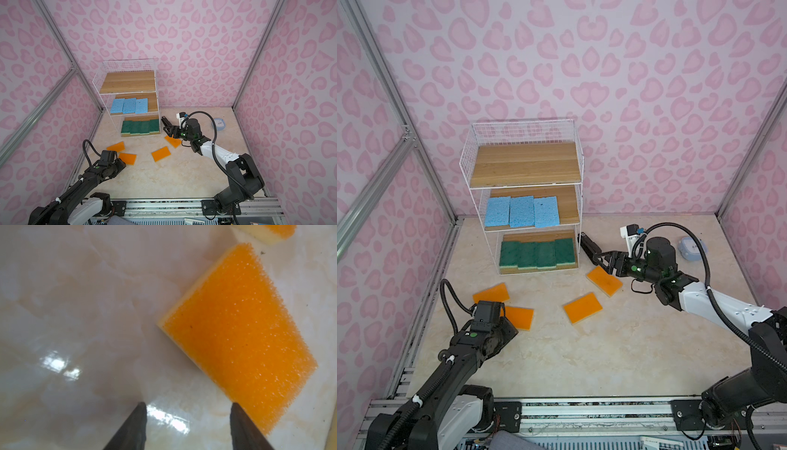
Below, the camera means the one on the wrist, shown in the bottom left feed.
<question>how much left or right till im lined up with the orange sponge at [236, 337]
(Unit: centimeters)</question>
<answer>right: 3.2 centimeters</answer>
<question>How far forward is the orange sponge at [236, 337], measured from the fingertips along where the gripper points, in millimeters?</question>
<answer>about 23 millimeters</answer>
